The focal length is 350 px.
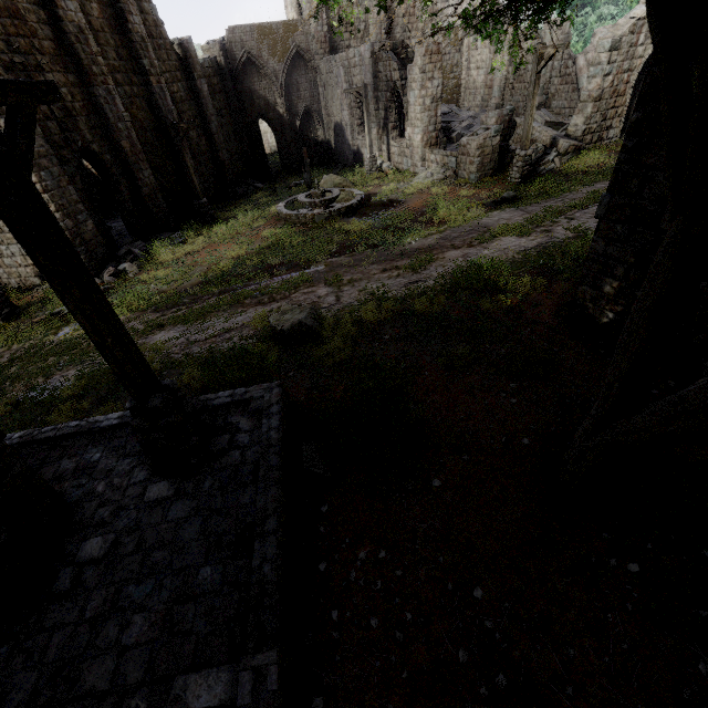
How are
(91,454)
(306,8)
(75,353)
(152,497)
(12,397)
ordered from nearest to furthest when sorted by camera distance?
1. (152,497)
2. (91,454)
3. (12,397)
4. (75,353)
5. (306,8)

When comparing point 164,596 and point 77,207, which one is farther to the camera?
point 77,207

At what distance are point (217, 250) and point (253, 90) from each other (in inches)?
804

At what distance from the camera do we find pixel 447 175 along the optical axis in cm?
1805

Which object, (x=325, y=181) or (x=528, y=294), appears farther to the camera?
(x=325, y=181)

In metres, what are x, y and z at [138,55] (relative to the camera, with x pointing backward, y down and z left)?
(-17.34, -14.61, 10.54)

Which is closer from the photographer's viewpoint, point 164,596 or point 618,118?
point 164,596

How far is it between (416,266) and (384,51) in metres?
17.9

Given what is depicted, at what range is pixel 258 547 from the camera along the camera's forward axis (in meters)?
4.23

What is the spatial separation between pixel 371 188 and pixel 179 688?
20.3m

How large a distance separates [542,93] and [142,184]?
2902cm

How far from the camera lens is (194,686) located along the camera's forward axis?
3.35 metres

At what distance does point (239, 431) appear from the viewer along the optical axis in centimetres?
584

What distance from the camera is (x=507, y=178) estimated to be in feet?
54.8

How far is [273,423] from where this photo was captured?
226 inches

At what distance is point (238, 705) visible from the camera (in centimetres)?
315

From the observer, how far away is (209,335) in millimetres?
9359

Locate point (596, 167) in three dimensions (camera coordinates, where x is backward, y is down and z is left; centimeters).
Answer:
(-1598, -842, -1096)

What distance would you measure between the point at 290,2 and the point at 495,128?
85.0 ft

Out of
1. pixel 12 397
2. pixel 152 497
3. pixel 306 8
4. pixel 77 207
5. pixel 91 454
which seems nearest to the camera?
pixel 152 497

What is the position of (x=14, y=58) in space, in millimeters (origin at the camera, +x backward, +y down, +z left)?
(-12055, -10077, 11546)

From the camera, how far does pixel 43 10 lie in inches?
516

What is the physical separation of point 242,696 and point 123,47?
79.9 ft
